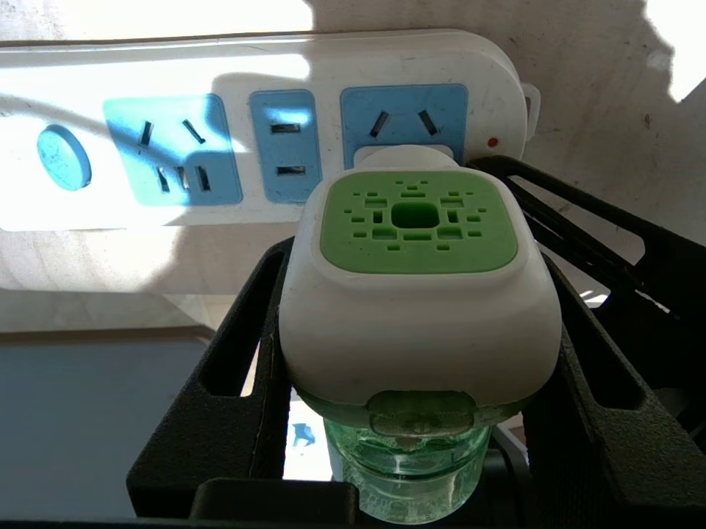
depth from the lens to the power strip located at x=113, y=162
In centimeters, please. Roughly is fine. 15cm
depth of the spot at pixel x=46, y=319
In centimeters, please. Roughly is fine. 129cm
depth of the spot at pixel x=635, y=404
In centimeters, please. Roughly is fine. 8cm
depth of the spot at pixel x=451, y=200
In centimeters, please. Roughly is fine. 9cm
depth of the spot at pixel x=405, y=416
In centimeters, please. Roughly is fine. 8cm
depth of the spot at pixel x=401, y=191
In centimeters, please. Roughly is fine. 10cm
